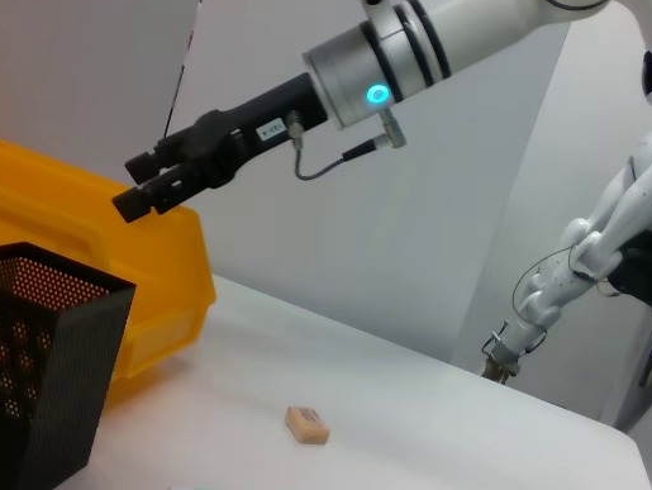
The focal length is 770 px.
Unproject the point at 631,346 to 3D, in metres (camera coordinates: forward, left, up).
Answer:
(2.096, -0.831, -0.276)

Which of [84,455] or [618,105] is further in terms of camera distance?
[618,105]

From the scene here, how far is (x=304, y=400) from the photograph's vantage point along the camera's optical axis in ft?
2.035

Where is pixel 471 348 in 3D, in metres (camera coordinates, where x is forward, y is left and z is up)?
(2.758, -0.522, -0.373)

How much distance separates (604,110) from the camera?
254.6 centimetres

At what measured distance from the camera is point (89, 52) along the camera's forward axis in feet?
2.355

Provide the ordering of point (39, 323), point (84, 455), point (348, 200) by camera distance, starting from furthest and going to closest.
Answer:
point (348, 200) > point (84, 455) > point (39, 323)

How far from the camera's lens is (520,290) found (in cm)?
216.4

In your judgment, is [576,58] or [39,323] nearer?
[39,323]

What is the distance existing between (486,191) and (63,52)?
459 millimetres

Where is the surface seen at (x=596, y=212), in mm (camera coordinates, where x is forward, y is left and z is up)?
(2071, -731, 89)

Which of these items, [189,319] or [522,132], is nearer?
[189,319]

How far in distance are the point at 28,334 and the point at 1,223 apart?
15.6cm

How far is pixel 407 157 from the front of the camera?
2.861 ft

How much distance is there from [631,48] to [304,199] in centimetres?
198.5

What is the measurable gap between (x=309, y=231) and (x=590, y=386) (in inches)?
77.71

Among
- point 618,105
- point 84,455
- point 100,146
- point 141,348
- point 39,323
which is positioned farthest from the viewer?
point 618,105

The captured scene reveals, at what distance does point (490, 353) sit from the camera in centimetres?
208.9

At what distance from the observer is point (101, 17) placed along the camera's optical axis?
28.22 inches

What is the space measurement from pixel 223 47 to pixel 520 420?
522mm

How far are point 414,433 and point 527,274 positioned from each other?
1.623 meters

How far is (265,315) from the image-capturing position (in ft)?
2.653

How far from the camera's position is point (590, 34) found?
252.5 centimetres
